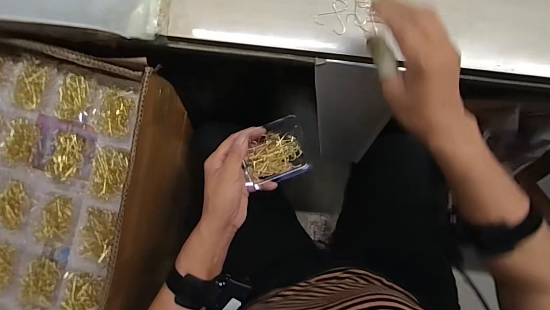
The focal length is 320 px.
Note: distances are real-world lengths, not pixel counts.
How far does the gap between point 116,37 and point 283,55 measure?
0.677ft

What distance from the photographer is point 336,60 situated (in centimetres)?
39.0

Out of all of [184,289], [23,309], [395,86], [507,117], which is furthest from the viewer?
[507,117]

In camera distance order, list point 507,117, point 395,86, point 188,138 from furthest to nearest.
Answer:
point 507,117, point 188,138, point 395,86

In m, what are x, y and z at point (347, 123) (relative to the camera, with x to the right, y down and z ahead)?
(0.101, -0.044, 0.453)

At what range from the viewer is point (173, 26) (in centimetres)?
38.9

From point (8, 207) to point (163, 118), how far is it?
0.233 m

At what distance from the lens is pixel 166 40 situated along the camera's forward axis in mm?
396

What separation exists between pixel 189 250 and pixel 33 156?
258 millimetres

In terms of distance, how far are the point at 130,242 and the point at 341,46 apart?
0.362 meters

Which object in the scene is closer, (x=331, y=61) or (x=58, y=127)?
(x=331, y=61)

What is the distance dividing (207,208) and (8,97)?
0.327 meters

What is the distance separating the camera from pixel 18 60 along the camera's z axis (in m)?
0.447

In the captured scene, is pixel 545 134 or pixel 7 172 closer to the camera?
pixel 7 172

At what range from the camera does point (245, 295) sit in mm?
399

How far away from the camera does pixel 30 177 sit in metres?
0.434

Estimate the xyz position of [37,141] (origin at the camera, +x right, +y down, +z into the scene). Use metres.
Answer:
(-0.323, -0.018, 0.441)

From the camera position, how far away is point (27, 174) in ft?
1.420

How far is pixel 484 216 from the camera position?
316mm

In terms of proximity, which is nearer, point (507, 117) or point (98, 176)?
point (98, 176)

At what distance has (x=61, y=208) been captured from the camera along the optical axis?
1.411ft

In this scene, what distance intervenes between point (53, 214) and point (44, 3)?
26.6 cm

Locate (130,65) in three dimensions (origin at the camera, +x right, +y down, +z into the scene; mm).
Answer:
(-182, -112, 406)
